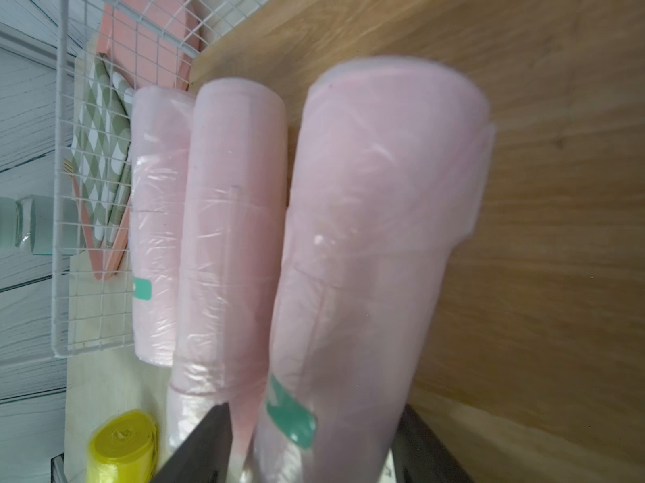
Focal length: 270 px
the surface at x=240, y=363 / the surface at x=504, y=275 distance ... 9.7 cm
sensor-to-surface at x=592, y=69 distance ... 7.7 cm
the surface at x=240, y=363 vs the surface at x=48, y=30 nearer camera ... the surface at x=240, y=363
